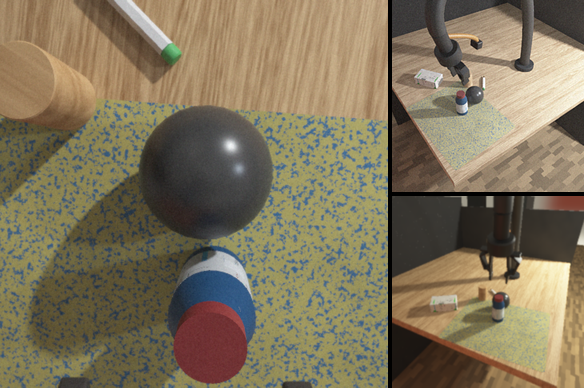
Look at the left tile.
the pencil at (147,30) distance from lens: 23.8 cm.
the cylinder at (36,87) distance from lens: 19.1 cm.
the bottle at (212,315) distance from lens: 15.9 cm.
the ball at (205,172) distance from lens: 18.0 cm.
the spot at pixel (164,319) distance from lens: 26.2 cm.
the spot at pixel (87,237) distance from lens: 26.1 cm.
